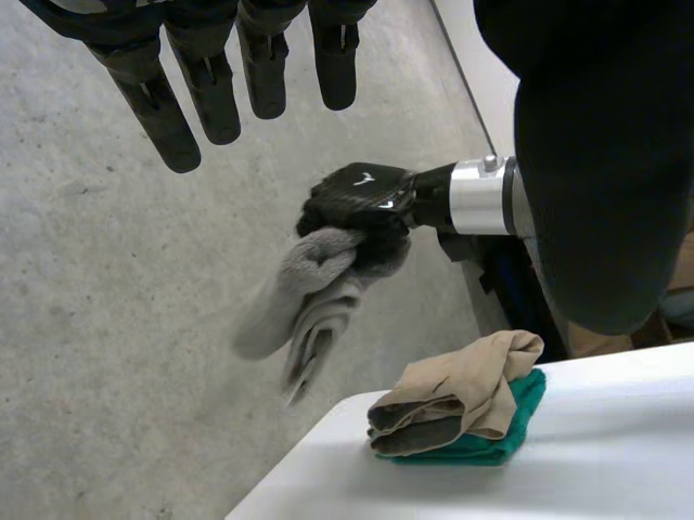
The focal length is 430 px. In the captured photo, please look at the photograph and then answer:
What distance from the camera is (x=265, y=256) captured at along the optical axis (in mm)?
915

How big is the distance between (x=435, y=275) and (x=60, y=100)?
1182 mm

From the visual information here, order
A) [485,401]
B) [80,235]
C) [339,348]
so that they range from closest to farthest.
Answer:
1. [485,401]
2. [80,235]
3. [339,348]

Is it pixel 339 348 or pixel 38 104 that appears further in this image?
pixel 339 348

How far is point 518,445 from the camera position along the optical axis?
522 mm

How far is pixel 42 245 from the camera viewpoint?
59.5 centimetres

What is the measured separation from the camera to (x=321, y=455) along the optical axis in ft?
2.41

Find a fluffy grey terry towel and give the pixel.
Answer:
(309, 294)

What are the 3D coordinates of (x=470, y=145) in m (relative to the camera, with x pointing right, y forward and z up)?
(0.660, 2.300, 0.640)

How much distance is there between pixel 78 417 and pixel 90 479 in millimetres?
82

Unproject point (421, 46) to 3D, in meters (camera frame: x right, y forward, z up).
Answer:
(0.372, 2.155, 1.110)

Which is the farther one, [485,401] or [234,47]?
[234,47]

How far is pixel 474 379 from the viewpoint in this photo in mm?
532

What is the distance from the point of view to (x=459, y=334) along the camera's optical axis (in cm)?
152.9

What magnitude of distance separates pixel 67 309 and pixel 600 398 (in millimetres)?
737

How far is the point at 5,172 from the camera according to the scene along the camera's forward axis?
1.923ft

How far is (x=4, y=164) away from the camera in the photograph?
0.59m

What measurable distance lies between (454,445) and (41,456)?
1.708 ft
